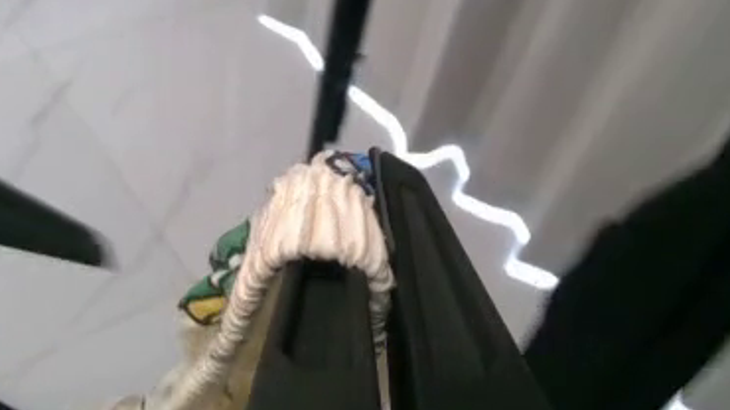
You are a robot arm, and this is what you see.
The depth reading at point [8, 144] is 1.269m.
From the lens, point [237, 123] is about 1.423m away.
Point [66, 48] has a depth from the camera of 1.475m.
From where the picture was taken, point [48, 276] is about 1.111m away.
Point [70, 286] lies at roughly 1.108m from the camera.
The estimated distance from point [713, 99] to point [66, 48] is 1.341m.
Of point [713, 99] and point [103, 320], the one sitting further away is point [103, 320].
